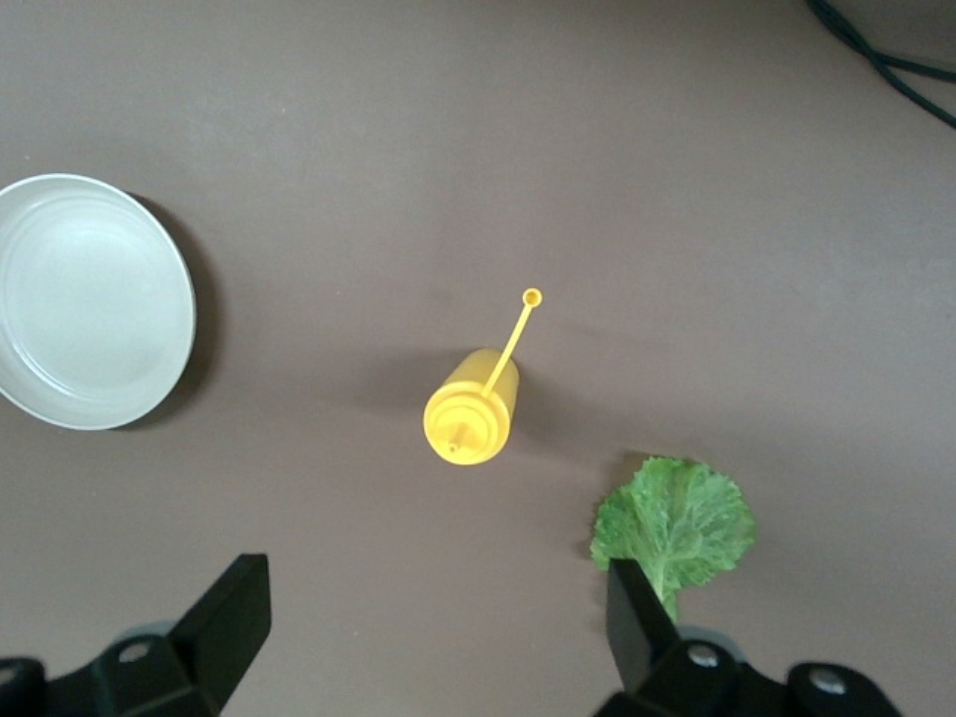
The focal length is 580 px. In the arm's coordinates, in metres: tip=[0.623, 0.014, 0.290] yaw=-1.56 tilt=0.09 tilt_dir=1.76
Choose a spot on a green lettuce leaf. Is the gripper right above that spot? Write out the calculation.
Green lettuce leaf: at (674, 528)
Spot straight below the gripper: (483, 440)
Error right in the picture ≈ 0.133 m
Error up in the picture ≈ -0.104 m
Picture right, in the arm's axes = (cos(yaw), sin(yaw)) = (cos(-1.56), sin(-1.56)) = (0.011, -1.000)
Picture up, in the arm's axes = (-sin(yaw), cos(yaw)) = (1.000, 0.011)
Move = error right · picture right + error up · picture up = 0.133 · (0.011, -1.000) + (-0.104) · (1.000, 0.011) = (-0.103, -0.134) m
Target = tip + move = (0.623, 0.014) + (-0.103, -0.134) = (0.520, -0.120) m
Length of the move = √((-0.103)² + (-0.134)²) = 0.169 m
Lined up (within 0.02 m)? 0.169 ≥ 0.02, so no
